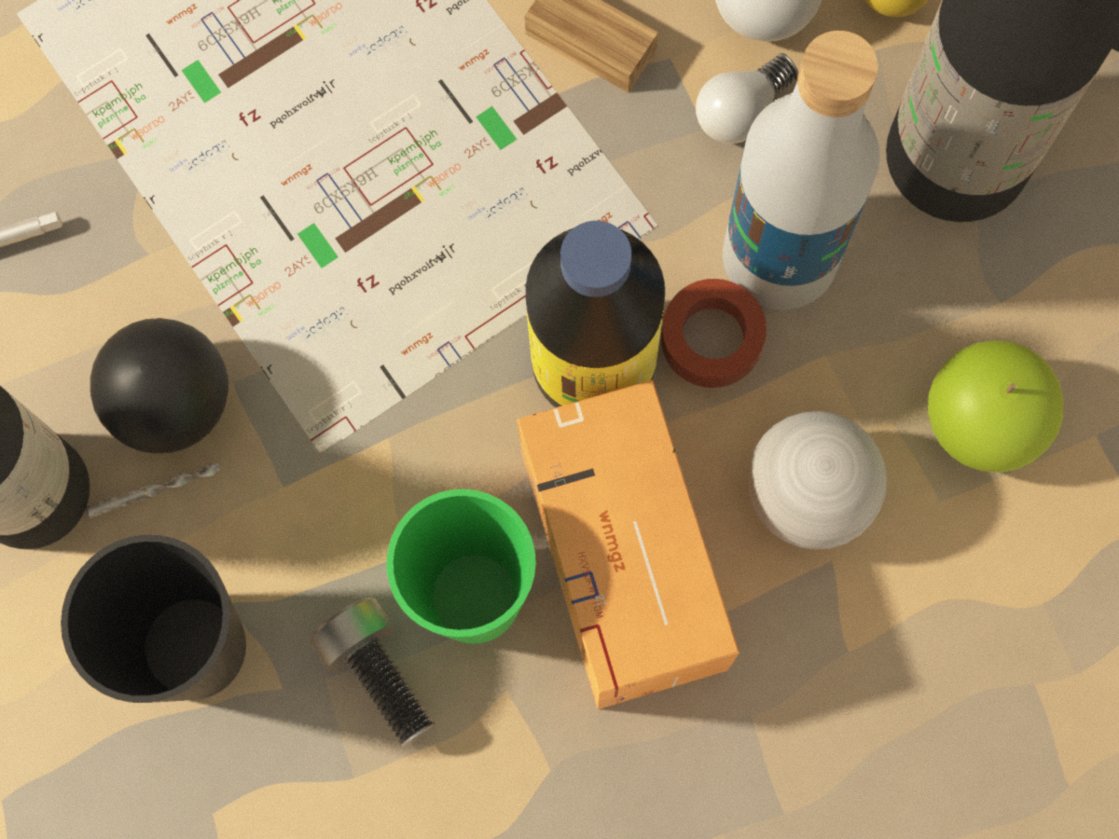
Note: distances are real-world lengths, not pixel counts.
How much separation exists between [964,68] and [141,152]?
0.43m

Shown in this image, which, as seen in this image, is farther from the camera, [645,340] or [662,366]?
[662,366]

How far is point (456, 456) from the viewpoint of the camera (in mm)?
946

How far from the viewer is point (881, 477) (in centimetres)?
89.0

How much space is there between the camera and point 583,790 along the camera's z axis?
2.970 ft

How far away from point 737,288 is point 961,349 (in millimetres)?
120

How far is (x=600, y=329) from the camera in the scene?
82.3 centimetres

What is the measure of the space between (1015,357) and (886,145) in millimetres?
150

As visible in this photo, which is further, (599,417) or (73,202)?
(73,202)

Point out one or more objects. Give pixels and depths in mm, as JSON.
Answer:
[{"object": "box", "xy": [627, 544], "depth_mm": 858}, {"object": "cup", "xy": [152, 623], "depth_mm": 923}]

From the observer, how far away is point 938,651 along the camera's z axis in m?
0.92

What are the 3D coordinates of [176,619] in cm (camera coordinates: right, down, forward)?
(-18.8, 9.8, 92.4)

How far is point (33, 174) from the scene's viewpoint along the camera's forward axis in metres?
0.98

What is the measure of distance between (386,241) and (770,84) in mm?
214

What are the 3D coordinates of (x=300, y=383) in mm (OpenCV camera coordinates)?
(-132, -18, 956)

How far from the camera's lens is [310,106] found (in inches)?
39.05

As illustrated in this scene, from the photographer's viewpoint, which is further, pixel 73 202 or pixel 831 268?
pixel 73 202

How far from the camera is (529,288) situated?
0.84 metres
